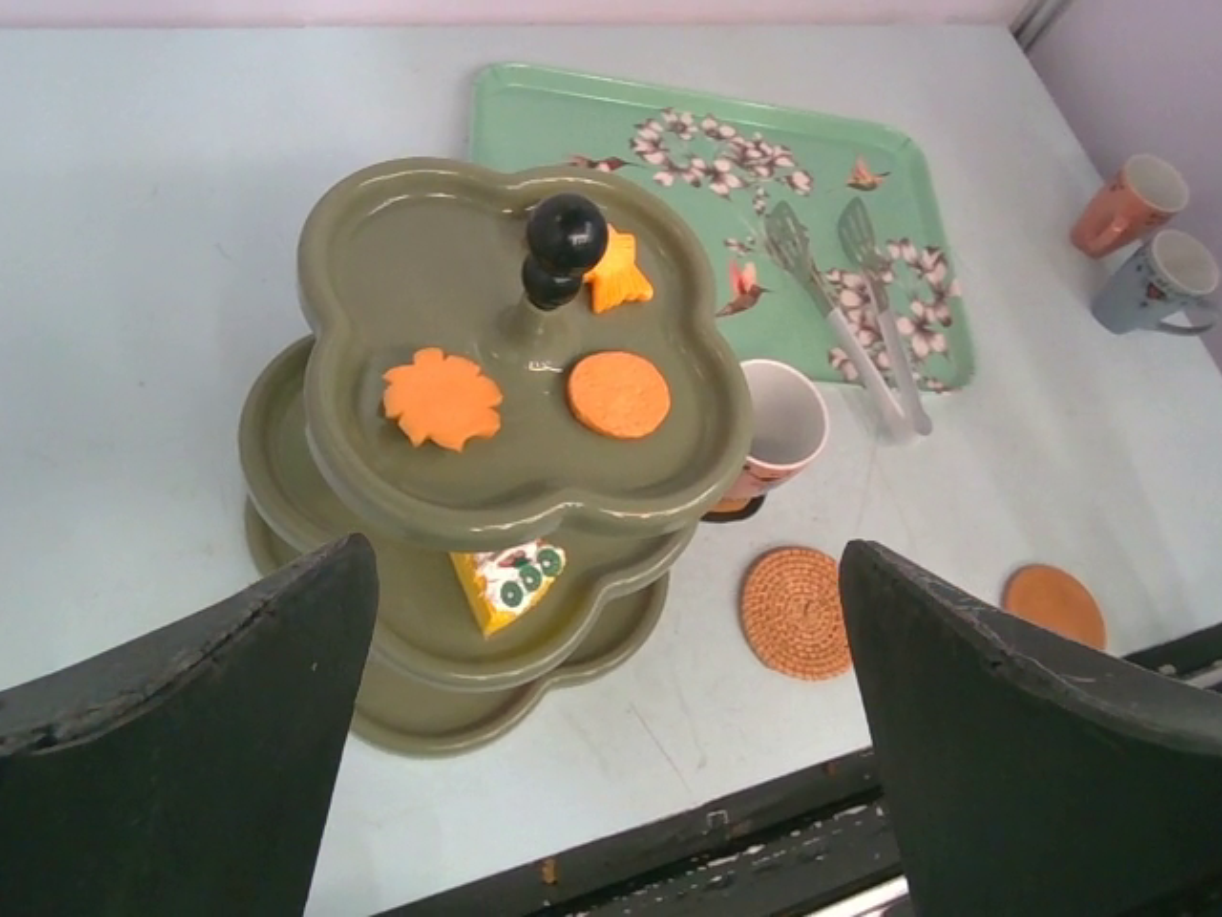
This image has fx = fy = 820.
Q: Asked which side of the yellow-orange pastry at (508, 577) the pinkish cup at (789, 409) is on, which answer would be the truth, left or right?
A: right
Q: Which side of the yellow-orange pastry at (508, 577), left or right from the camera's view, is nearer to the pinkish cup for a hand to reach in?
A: right
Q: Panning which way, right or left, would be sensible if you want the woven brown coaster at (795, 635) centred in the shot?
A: right
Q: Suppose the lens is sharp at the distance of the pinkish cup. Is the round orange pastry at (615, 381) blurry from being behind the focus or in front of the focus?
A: in front of the focus
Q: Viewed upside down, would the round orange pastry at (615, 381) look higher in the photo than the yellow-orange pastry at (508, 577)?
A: no
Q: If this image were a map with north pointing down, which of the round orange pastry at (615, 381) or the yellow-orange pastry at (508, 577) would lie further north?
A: the yellow-orange pastry
